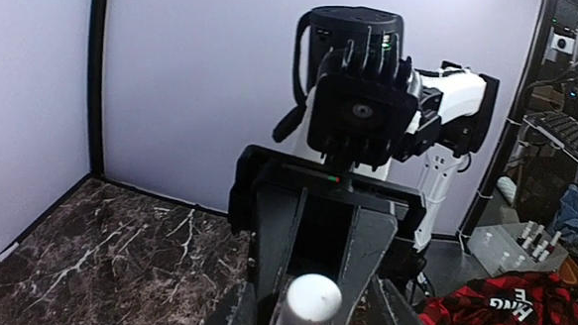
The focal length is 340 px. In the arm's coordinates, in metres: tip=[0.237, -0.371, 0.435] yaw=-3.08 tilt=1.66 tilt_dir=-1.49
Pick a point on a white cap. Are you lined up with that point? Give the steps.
White cap: pixel (310, 305)
Where the gripper would land if lowered straight down: (312, 296)
Offset right in the picture ≈ -0.001 m
Offset up in the picture ≈ -0.007 m
Picture right, in the arm's axes = (cos(yaw), sin(yaw)) = (cos(-3.08), sin(-3.08)) = (-0.998, -0.062)
Picture up, in the arm's axes = (-sin(yaw), cos(yaw)) = (0.062, -0.998)
Move = offset right × picture right + offset up × picture up = -0.001 × (-0.998, -0.062) + (-0.007) × (0.062, -0.998) = (0.001, 0.007) m
Target = tip + move = (0.237, -0.371) + (0.001, 0.007) = (0.238, -0.364) m
Distance to move = √(0.001² + 0.007²) = 0.007 m
Lined up (within 0.02 m)? 0.007 < 0.02, so yes
